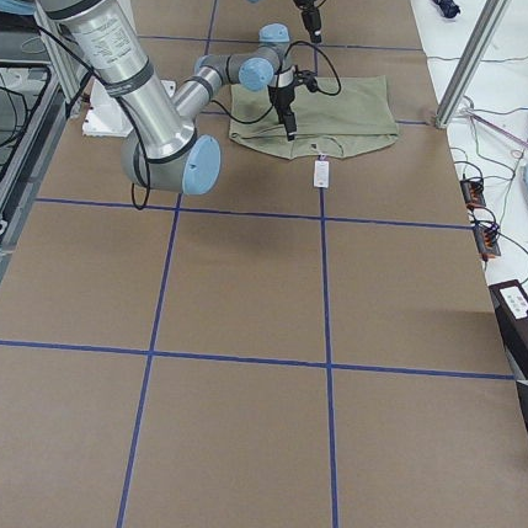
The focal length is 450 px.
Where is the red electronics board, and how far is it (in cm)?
(472, 190), 137.5 cm
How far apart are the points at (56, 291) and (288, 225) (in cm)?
61.2
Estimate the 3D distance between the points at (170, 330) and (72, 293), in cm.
26.4
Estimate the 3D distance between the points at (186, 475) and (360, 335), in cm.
47.5
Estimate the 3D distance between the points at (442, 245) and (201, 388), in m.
0.713
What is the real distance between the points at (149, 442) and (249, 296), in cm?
38.3
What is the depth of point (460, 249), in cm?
118.4
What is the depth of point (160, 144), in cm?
82.8
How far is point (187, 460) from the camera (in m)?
0.896
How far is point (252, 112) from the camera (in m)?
1.460
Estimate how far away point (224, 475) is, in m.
0.880
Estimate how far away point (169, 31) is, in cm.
173.9
